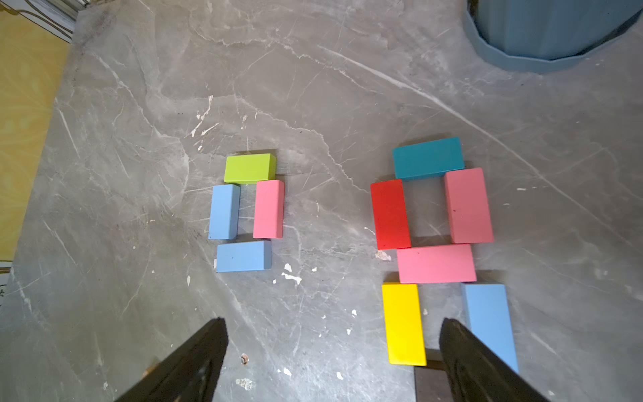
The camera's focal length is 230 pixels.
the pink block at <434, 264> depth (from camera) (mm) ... 193
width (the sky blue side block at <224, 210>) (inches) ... 1.3
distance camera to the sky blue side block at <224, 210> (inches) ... 10.3
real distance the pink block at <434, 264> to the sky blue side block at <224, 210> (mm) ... 224
